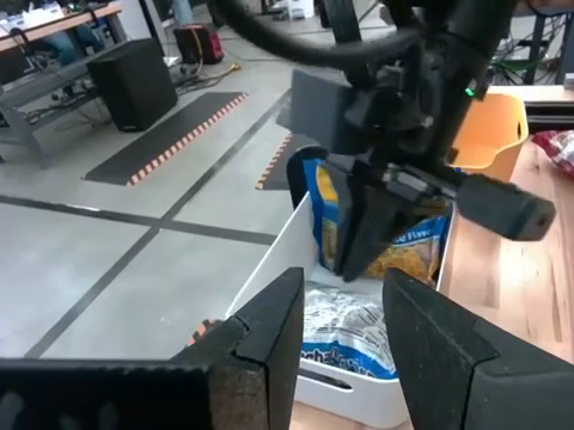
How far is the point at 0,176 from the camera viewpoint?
297.6cm

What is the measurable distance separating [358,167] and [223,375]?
21.0cm

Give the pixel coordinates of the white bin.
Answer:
(269, 275)

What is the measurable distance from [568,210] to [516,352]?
442mm

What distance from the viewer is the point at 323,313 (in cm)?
27.8

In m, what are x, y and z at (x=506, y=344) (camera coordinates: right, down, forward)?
(0.036, 0.021, 0.061)

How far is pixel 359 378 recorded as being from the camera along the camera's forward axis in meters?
0.240

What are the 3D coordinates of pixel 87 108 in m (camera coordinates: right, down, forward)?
(-1.809, -0.976, 3.652)

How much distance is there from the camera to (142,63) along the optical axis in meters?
3.094

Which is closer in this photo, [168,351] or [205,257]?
[168,351]

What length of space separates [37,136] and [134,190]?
1.747 meters

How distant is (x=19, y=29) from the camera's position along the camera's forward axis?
2682mm

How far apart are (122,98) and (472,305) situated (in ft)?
10.548

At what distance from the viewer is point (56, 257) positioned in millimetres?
2026

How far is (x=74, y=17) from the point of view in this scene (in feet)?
9.813

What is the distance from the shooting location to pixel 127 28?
364.2cm

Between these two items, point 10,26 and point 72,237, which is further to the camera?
point 10,26
